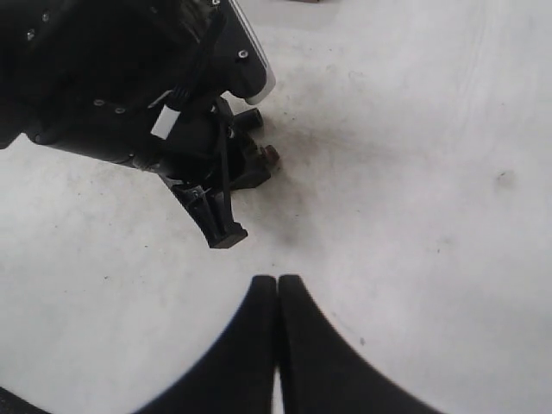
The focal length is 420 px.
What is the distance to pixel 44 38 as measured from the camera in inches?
6.41

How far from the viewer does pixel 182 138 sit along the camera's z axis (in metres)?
0.26

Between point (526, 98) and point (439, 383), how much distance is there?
0.740 feet

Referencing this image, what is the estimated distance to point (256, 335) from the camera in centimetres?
8.4

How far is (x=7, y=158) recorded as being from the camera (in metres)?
0.46

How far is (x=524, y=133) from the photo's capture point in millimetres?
327

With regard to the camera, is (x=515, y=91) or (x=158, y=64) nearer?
(x=158, y=64)

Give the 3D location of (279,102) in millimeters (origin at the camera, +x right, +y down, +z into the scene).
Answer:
(2, -79, 387)

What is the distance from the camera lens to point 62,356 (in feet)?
1.26

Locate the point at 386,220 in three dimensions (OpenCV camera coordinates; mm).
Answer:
(88, 26, 338)

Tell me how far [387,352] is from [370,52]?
250 millimetres

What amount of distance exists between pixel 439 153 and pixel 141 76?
24.2cm

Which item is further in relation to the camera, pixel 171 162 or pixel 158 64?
pixel 171 162

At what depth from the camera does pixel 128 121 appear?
213mm

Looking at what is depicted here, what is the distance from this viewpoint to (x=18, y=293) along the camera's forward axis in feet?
1.35

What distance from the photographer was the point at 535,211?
312 mm

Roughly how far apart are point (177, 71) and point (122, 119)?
0.04m

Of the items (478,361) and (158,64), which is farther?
(478,361)

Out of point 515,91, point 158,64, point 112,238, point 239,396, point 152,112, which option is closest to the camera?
point 239,396

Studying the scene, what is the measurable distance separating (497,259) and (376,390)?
11.28 inches

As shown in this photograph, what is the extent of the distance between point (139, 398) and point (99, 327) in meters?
0.07

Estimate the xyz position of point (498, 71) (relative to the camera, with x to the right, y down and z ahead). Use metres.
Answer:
(0.179, -0.094, 0.343)

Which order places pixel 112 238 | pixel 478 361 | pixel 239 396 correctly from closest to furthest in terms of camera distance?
pixel 239 396 < pixel 478 361 < pixel 112 238
